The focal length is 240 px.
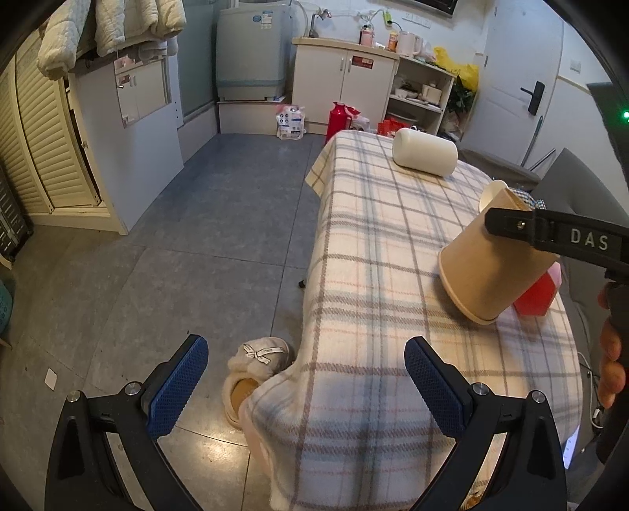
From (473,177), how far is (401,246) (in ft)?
1.16

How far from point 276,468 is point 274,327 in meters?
0.59

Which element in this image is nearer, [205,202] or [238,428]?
[238,428]

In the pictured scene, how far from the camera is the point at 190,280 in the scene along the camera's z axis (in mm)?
774

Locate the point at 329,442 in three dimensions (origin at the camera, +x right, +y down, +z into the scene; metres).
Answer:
(0.015, 0.109, 0.123)

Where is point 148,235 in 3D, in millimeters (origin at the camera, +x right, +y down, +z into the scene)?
(-688, -145, 886)

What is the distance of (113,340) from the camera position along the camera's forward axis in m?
0.59

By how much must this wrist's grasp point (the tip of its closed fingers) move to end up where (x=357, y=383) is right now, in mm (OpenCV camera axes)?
(35, 43, 19)

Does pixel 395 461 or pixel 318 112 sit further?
pixel 318 112

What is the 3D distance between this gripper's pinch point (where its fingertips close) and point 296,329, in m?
0.60

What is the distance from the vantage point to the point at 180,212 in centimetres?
99.2

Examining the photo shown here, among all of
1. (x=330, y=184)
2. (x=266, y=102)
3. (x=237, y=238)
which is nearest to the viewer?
(x=330, y=184)

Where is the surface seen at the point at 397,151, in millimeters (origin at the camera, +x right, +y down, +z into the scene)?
(149, -191, 342)

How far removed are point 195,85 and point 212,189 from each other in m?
0.83

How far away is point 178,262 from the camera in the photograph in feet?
2.67

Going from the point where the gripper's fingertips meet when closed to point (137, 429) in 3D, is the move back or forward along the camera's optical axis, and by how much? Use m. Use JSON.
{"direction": "back", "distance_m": 0.087}

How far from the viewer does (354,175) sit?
0.31 meters

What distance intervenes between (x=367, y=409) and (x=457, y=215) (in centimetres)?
29.0

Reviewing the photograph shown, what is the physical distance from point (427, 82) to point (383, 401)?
2.23 m

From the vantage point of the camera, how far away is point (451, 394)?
6.3 cm

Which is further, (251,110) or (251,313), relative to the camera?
(251,110)

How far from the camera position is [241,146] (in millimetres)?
1457

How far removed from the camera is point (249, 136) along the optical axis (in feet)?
5.19

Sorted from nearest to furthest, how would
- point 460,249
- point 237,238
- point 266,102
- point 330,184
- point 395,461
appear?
point 395,461 → point 460,249 → point 330,184 → point 237,238 → point 266,102

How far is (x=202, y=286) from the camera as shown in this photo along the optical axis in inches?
30.12

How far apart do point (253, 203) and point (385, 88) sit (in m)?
1.30

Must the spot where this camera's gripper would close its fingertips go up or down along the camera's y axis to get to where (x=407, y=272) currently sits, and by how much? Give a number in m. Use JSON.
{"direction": "up", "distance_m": 0.032}
